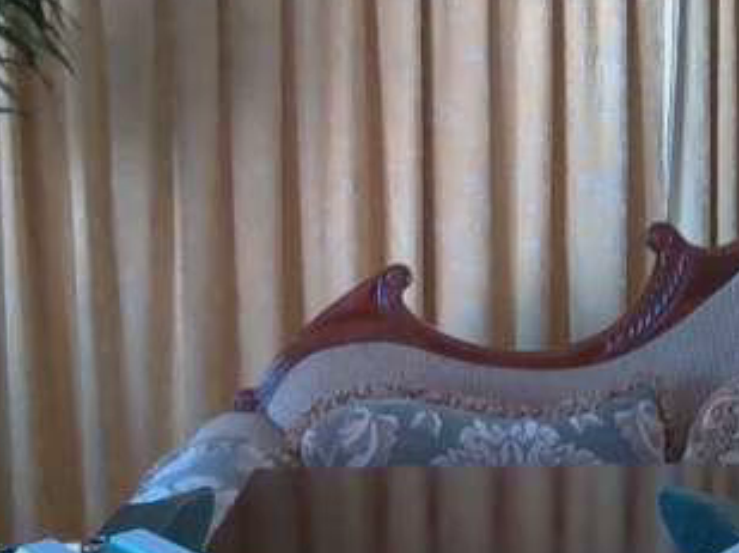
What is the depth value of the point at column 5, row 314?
around 253 cm
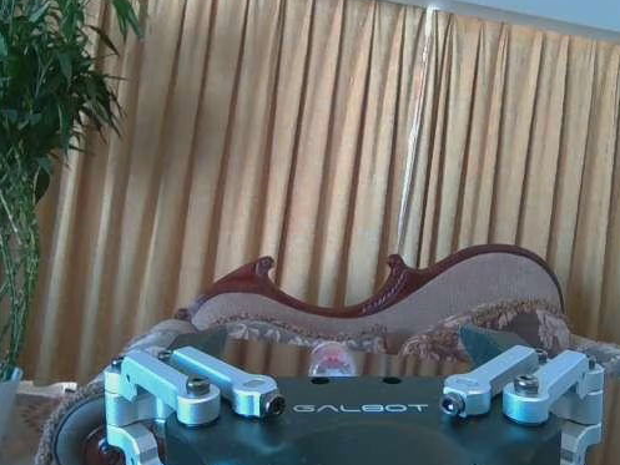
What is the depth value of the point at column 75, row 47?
around 192 cm
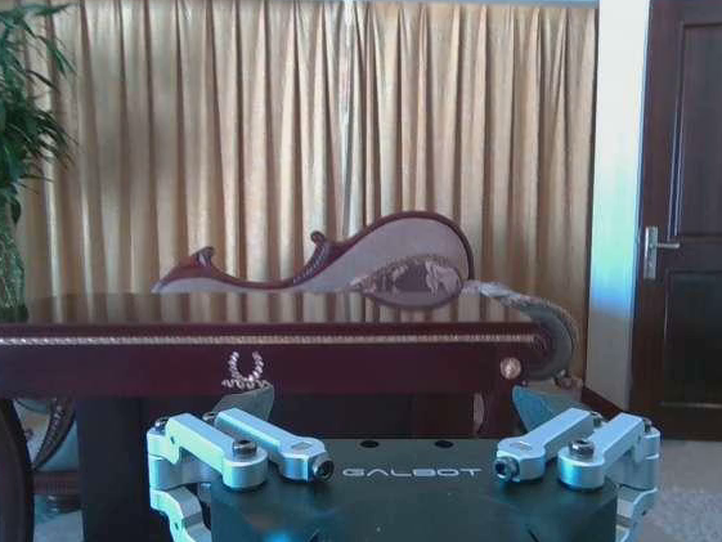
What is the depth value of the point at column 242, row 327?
around 100 cm
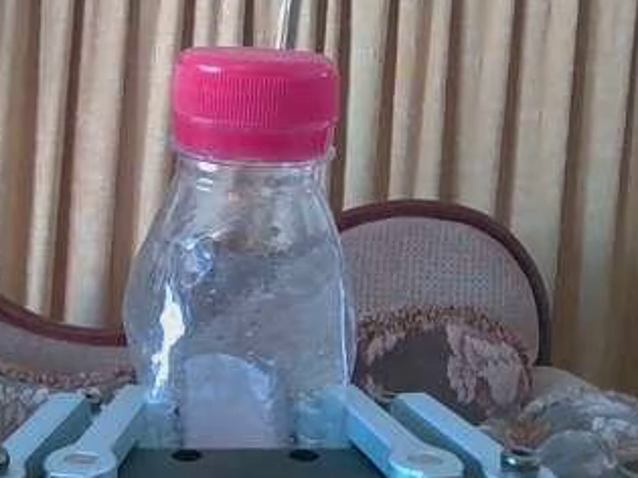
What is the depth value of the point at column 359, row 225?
around 191 cm
